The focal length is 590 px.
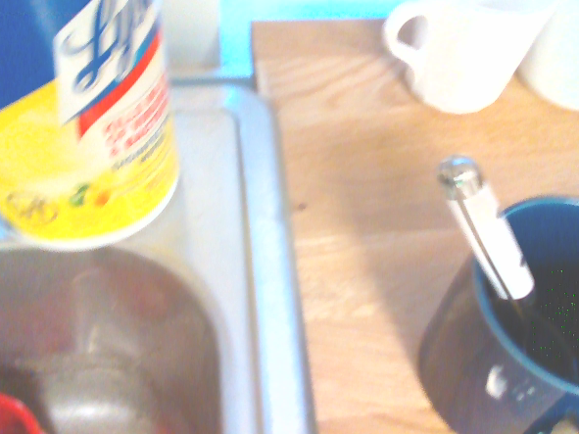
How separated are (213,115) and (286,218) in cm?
8.8

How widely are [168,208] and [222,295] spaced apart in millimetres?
62

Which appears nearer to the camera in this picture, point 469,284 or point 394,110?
point 469,284

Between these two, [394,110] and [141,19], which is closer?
[141,19]

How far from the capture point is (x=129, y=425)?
0.32 meters

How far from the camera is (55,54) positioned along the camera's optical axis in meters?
0.21

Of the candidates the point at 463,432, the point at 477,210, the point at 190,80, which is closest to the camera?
the point at 477,210

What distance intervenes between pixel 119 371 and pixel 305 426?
0.376 feet

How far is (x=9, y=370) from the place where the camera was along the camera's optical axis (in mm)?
334

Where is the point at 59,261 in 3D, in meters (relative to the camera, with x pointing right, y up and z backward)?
(-0.120, -0.023, -0.315)

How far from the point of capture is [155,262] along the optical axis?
12.36 inches

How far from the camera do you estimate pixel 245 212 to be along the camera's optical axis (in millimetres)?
335

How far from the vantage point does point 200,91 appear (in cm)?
38.0

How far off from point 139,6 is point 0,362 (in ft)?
0.71

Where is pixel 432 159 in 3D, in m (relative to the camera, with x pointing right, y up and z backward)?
(0.090, 0.036, -0.371)

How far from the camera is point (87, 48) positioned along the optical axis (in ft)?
0.71

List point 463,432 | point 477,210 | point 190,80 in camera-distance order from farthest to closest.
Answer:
point 190,80 → point 463,432 → point 477,210

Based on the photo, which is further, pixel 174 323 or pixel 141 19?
pixel 174 323

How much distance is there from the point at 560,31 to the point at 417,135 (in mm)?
108

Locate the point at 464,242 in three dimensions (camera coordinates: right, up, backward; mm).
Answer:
(100, -15, -339)

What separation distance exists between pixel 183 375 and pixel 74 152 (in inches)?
5.01

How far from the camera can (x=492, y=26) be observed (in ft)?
1.08

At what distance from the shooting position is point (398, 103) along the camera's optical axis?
394 mm
